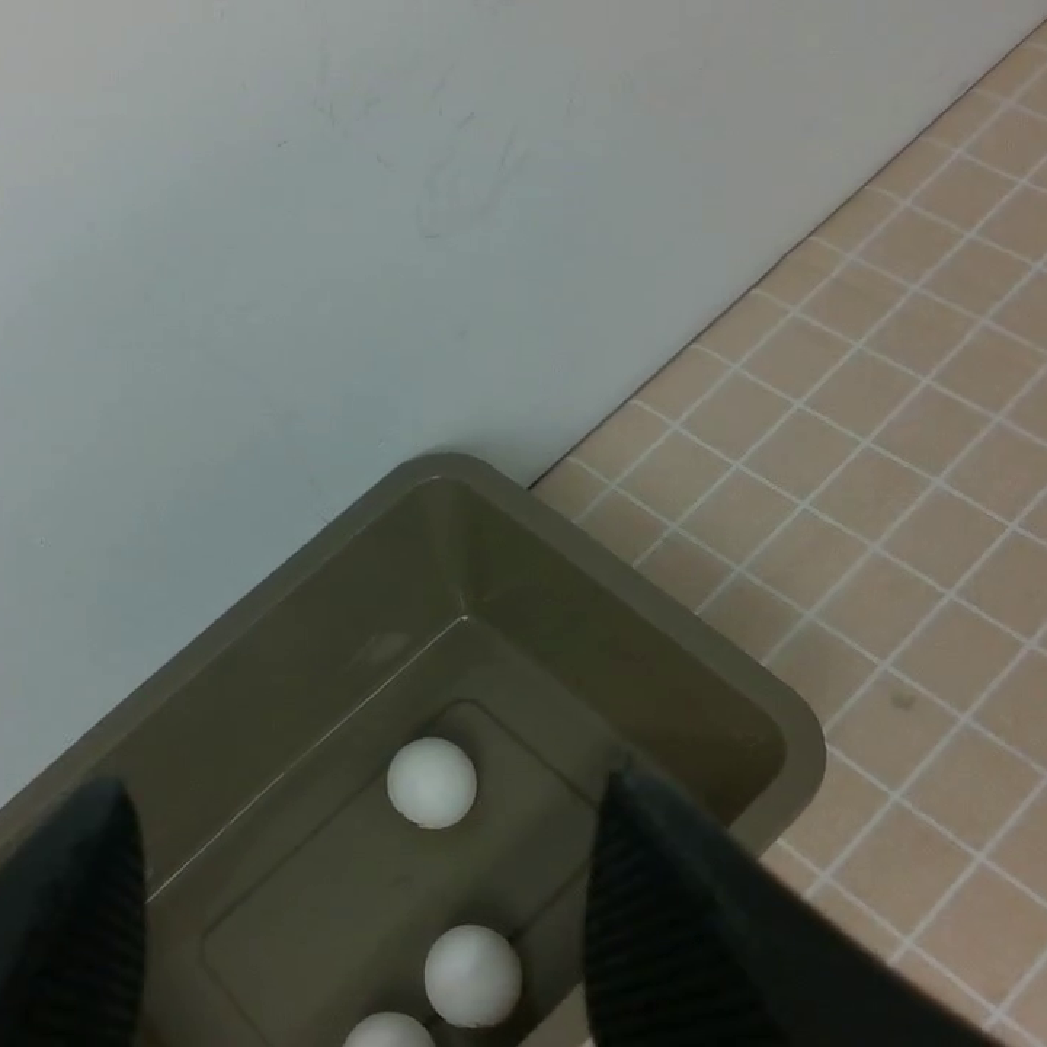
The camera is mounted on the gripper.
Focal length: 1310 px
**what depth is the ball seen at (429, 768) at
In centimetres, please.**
56.1 centimetres

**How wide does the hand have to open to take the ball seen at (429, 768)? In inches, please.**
1.5 inches

